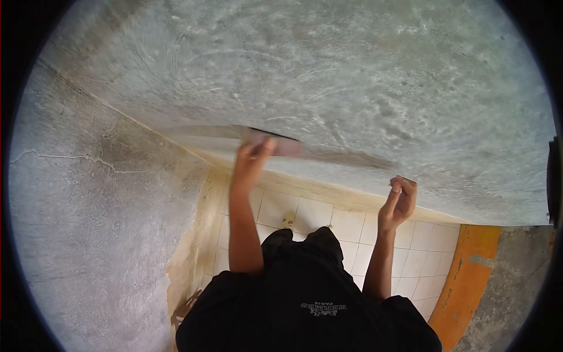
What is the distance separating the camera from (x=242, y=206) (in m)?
0.37

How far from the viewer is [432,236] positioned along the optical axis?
1.41 m

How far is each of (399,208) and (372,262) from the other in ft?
0.54

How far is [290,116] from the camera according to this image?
0.25 metres

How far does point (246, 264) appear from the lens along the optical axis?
39.8cm

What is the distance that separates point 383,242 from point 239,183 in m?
0.34

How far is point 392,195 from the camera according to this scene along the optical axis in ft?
0.96

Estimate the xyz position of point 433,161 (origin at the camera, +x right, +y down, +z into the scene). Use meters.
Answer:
(0.253, -0.036, 0.230)

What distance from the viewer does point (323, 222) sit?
148.1 cm

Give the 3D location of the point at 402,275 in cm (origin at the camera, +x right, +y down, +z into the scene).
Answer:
(117.7, 93.6, 135.4)

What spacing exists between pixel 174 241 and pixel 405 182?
1.15 m

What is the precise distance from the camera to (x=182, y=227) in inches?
38.34

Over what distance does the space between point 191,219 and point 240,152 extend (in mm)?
957

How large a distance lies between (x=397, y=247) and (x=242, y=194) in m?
1.65

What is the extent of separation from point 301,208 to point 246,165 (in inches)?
47.01

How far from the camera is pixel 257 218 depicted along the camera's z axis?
1.47 m

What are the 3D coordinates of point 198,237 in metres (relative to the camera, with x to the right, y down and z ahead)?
(-0.682, 0.427, 1.244)

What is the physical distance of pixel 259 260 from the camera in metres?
0.41
